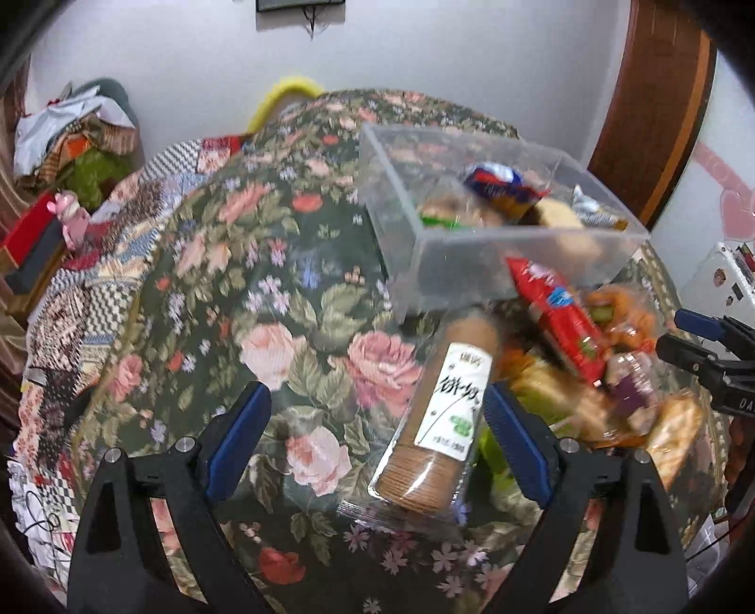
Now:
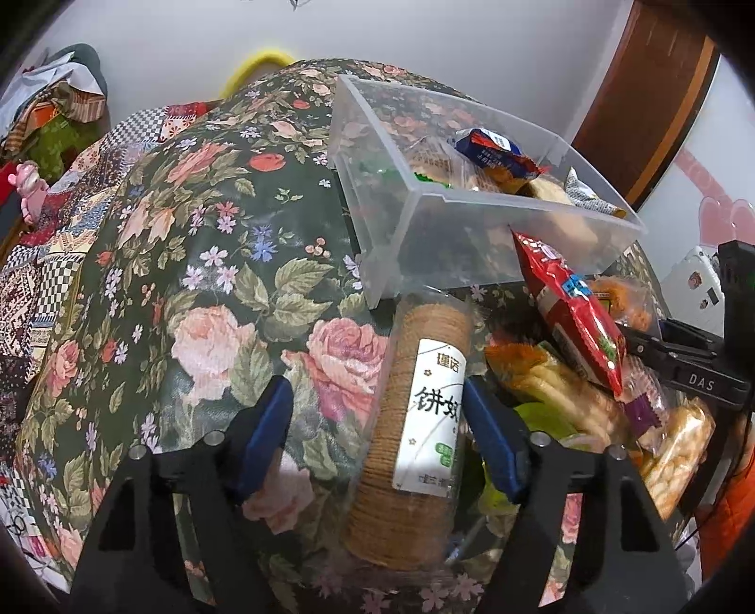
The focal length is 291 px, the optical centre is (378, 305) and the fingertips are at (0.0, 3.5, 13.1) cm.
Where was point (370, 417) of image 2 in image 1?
[397, 405]
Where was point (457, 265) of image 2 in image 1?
[471, 285]
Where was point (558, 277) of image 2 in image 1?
[543, 293]
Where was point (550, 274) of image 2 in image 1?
[537, 291]
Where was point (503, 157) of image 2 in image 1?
[505, 189]
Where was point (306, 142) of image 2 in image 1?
[339, 180]
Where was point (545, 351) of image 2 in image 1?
[533, 356]
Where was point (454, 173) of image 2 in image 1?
[460, 209]
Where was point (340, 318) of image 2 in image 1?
[374, 331]
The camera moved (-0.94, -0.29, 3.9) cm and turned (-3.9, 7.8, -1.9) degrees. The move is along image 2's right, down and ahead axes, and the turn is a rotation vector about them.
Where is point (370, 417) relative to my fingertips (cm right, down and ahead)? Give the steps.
Same point in image 1: (397, 405)
Lens distortion: small
With the camera's turn undone = (397, 405) rotated by (3.9, -7.8, 1.9) degrees = (354, 383)
Parallax in y = 383 - 417 = -34 px
Pixels from centre = 383 - 305 = 78 px
Depth = (focal length * move down - pixels from centre * move ahead) / parallax = (291 * (-0.29) - 78 * 3.9) / (-34) = (-84.39 - 304.2) / (-34) = -388.59 / (-34) = 11.4 cm
Right of the camera: about -0.4 cm
Down from the camera: about 4.6 cm
Offset = (right, down, depth) - fingertips = (-0.4, 4.6, 11.4) - (0.0, 3.5, 13.1) = (-0.4, 1.1, -1.7) cm
Would the fingertips close on that exact spot? yes
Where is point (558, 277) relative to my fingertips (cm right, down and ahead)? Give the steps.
Same point in image 1: (543, 293)
Lens distortion: large, but it has little effect on this depth
With the camera's turn undone = (543, 293) rotated by (3.9, -7.8, 1.9) degrees = (495, 279)
Parallax in x = 495 - 558 = -63 px
Pixels from centre = 495 - 378 = 117 px
Depth = (focal length * move right - pixels from centre * move ahead) / parallax = (291 * (-0.94) - 117 * 3.9) / (-63) = (-273.54 - 456.3) / (-63) = -729.84 / (-63) = 11.6 cm
Right of the camera: about 8.4 cm
Down from the camera: about -1.3 cm
Offset = (right, down, depth) - fingertips = (8.4, -1.3, 11.6) - (0.0, 3.5, 13.1) = (8.4, -4.8, -1.5) cm
Would the fingertips close on that exact spot? no
